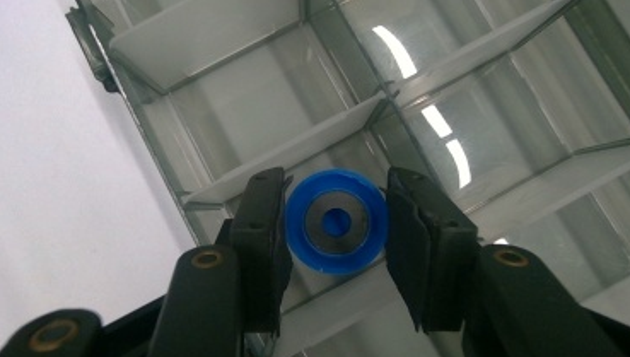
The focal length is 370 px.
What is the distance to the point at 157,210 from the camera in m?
0.140

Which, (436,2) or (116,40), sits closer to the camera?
(116,40)

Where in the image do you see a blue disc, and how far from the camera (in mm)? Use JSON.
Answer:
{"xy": [335, 219], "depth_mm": 94}

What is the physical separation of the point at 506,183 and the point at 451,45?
58mm

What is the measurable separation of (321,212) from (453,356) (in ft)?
0.286

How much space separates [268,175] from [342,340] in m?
0.078

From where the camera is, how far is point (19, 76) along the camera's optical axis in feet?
0.467

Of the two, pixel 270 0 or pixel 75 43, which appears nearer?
pixel 270 0

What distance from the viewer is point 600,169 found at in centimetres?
10.7

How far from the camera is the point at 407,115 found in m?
0.143

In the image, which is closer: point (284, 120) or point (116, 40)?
point (116, 40)

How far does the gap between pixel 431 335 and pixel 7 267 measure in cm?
16.1

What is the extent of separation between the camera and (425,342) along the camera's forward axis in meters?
0.137

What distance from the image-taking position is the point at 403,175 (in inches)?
3.57

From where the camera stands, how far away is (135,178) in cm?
14.0

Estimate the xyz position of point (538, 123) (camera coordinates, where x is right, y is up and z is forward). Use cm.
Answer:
(8.6, 2.1, 14.4)

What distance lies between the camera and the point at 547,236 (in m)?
0.142

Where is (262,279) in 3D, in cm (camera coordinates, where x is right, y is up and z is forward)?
(-0.9, -1.8, 6.5)
